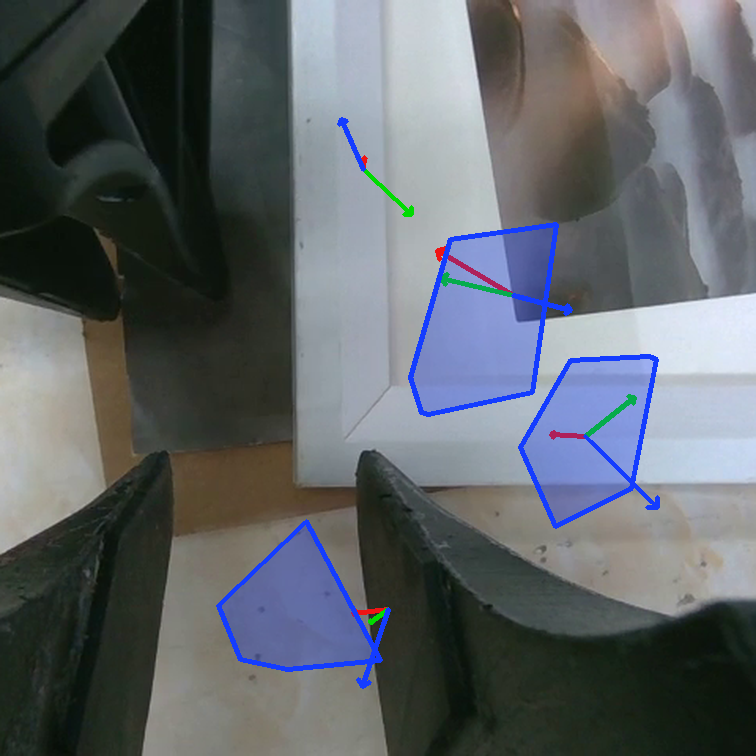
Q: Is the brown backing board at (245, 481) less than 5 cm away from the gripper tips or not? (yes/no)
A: yes
